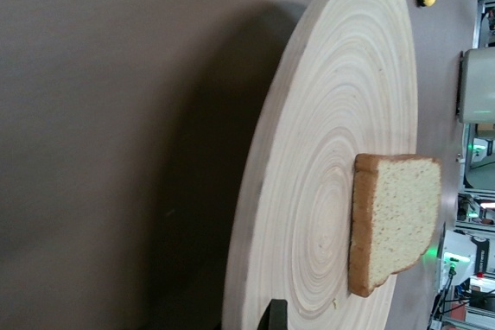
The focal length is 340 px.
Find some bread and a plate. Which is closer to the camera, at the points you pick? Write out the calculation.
Bread: pixel (397, 218), depth ≈ 26.3 cm
Plate: pixel (328, 154), depth ≈ 20.1 cm
Compare the depths: 20.1 < 26.3
Closer to the camera: plate
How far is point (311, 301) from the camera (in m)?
0.208
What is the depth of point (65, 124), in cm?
9.1
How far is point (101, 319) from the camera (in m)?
0.107
